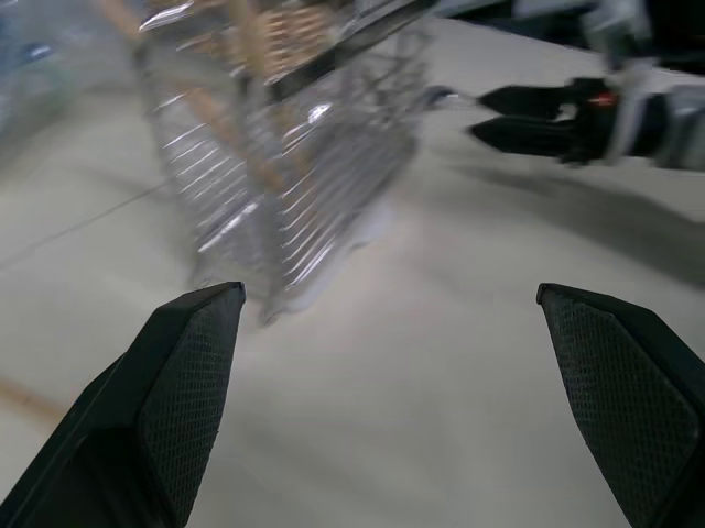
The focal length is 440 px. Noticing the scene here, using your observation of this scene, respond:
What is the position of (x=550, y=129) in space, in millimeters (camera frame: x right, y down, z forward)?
(143, -98, 312)

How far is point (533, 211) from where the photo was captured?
340 mm

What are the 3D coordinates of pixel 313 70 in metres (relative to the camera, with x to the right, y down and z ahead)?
(-0.015, -0.079, 0.175)

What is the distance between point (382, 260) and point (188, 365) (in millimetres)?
234

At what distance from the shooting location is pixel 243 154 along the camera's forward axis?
18.7cm

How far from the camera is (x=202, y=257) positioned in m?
0.257

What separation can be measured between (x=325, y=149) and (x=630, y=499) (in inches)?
8.11

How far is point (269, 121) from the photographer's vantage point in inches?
7.16

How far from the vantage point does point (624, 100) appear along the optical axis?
289 mm

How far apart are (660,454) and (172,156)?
0.225 meters

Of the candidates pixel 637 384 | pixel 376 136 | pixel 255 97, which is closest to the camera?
pixel 637 384

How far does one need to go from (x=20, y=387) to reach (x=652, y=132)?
407 mm

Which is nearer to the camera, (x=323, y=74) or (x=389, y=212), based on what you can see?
(x=323, y=74)

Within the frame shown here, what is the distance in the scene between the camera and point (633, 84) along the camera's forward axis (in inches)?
11.29

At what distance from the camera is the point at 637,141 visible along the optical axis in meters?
0.294

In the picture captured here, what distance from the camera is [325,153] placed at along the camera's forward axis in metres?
0.240

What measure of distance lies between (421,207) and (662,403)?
0.289m

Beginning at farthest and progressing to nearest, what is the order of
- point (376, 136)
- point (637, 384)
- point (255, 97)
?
point (376, 136) > point (255, 97) > point (637, 384)

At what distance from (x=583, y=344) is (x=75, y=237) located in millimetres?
331

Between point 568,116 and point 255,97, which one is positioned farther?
point 568,116

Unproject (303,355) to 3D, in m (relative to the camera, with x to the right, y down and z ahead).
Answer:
(-0.026, 0.050, 0.240)

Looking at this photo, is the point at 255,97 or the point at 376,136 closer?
the point at 255,97

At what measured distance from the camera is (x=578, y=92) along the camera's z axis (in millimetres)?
311
